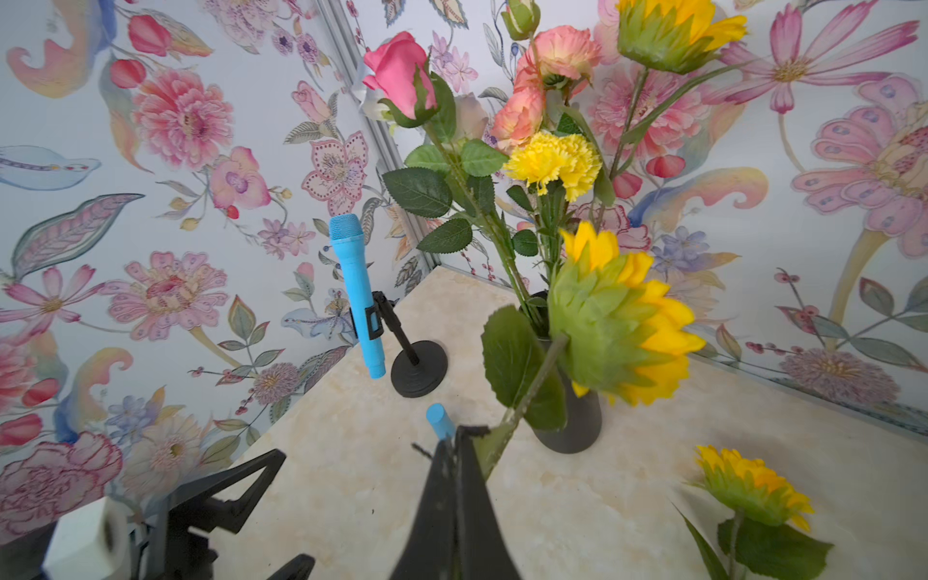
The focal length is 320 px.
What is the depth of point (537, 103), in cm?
28.6
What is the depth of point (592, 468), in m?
0.42
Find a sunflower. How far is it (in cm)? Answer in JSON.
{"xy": [742, 482], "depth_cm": 32.1}
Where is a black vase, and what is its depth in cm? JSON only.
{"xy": [578, 440], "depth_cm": 40.8}
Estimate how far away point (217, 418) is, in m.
0.62
